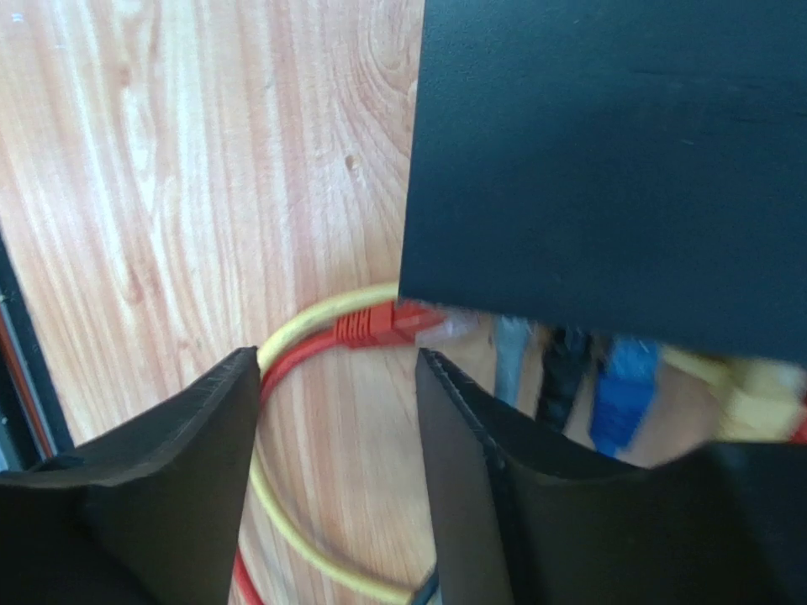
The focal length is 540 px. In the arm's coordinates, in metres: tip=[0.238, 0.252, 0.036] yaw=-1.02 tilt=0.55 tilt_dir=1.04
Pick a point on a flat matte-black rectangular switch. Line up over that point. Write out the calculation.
Flat matte-black rectangular switch: pixel (640, 164)
Going straight down, the gripper lands at: (350, 337)
Gap right in the picture ≈ 0.065 m
Gap up in the picture ≈ 0.056 m
Picture right, in the arm's axes = (cos(yaw), sin(yaw)) = (cos(-1.02), sin(-1.02)) = (0.523, -0.852)
Picture up, in the arm's axes = (-sin(yaw), cos(yaw)) = (0.852, 0.523)
Move = gap right · picture right + gap up · picture up = 0.065 · (0.523, -0.852) + 0.056 · (0.852, 0.523) = (0.082, -0.026) m
Goal = tip + move = (0.238, 0.252) + (0.082, -0.026) = (0.320, 0.226) m
Distance to move = √(0.082² + (-0.026)²) = 0.086 m
Lined up before the move (within 0.02 m)? 0.086 ≥ 0.02, so no
